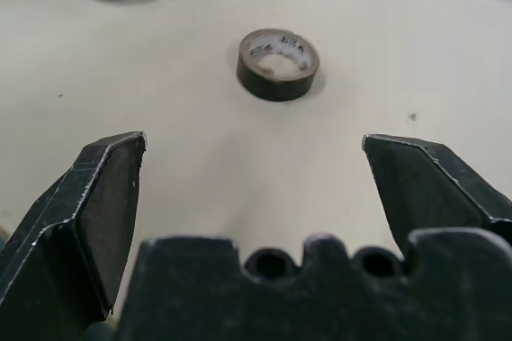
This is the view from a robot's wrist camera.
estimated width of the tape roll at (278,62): 0.049m
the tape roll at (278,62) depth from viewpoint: 0.230m
